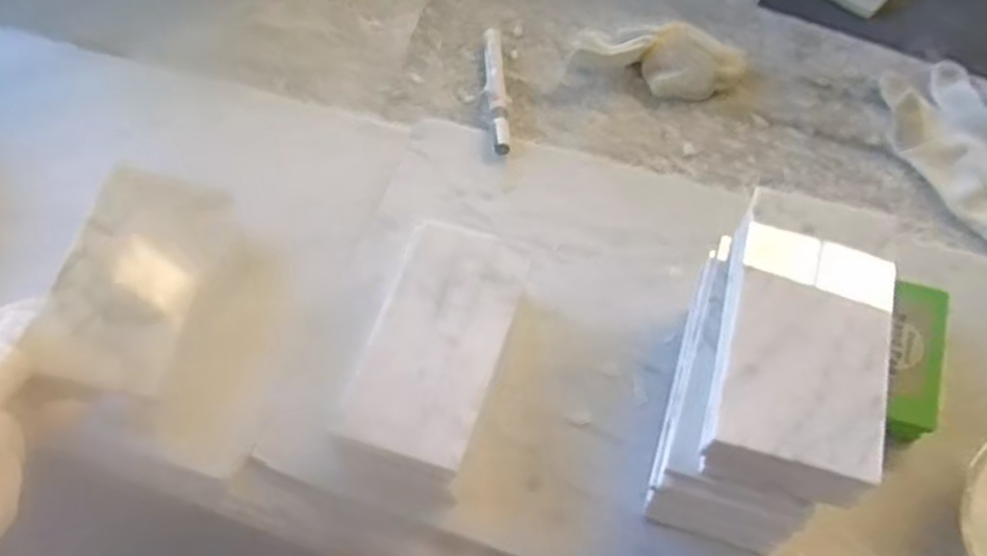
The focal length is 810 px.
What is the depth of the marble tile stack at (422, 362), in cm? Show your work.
Endpoints: (477, 231), (394, 453)
Physical size: about 14.7 cm
Size in pixels = sqrt((477 - 394)^2 + (453 - 231)^2) = 237 px
Distance = focal length * physical size / size in pixels = 810 * 14.7 / 237 = 50.2 cm
